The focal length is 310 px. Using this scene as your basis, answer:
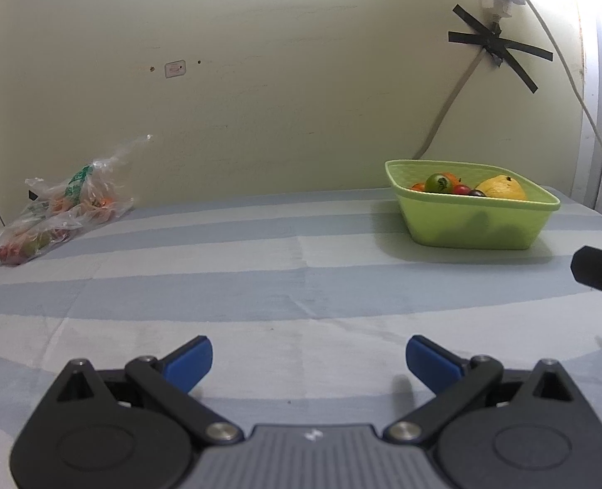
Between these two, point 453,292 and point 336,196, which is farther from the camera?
point 336,196

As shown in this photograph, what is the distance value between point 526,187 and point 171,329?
1.259ft

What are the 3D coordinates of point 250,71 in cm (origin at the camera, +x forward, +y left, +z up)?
(39.6, 7.5, 25.4)

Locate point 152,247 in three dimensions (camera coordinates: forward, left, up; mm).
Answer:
(318, 166, -1)

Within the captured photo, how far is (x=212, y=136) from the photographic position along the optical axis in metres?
0.439

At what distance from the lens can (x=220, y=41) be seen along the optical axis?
0.372 m

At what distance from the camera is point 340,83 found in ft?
1.337

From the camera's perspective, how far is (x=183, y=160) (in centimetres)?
45.3

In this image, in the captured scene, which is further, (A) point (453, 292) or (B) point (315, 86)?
(B) point (315, 86)

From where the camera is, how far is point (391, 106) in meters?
0.422

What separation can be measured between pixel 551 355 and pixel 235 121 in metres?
0.463

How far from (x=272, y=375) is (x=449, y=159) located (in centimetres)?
45.3

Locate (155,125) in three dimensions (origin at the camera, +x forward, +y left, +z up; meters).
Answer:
(0.424, 0.229, 0.191)

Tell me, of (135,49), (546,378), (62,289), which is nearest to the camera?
(546,378)

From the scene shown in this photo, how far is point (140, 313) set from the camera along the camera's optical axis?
21.3 cm

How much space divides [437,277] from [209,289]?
17.8cm

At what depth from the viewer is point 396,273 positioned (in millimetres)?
233

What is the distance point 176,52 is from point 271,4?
0.510 ft

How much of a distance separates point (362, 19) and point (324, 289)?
1.298 ft

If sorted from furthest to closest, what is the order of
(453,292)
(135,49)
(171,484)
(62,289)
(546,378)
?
(135,49), (62,289), (453,292), (546,378), (171,484)

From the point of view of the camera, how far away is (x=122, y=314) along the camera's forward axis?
0.213 m

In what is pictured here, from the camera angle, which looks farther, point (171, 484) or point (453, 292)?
point (453, 292)

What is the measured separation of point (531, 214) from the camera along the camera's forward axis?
218 millimetres
